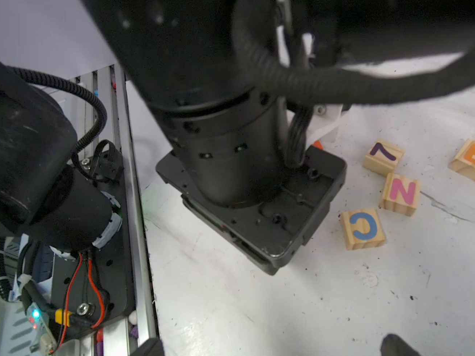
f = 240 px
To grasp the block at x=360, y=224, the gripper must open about 3.2 centimetres.
